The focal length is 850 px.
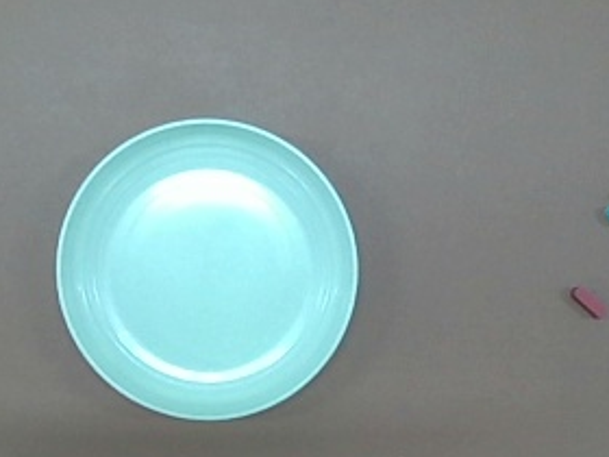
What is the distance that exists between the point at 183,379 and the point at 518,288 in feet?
0.789

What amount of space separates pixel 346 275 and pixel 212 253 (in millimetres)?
92

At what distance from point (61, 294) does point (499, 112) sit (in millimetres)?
318

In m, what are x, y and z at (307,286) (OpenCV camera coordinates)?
(0.002, 0.040, 0.574)

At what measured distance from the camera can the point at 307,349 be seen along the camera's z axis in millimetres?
566

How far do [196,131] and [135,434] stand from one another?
0.210 m

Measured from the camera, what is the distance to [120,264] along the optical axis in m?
0.563

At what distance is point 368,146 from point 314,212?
0.197ft

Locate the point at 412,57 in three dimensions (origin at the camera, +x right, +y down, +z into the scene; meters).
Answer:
(0.071, -0.112, 0.592)

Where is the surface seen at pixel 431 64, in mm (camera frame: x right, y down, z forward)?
(84, -108, 593)

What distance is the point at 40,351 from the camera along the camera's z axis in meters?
0.563

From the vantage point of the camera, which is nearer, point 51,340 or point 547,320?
point 51,340

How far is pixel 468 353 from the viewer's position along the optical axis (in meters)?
0.594

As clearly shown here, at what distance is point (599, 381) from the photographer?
604mm

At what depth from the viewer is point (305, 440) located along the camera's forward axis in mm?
581

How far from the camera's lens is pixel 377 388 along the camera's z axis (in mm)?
587

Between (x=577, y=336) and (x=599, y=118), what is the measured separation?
0.490 feet

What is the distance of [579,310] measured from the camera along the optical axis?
60.3 cm

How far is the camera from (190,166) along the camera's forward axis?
1.865 ft
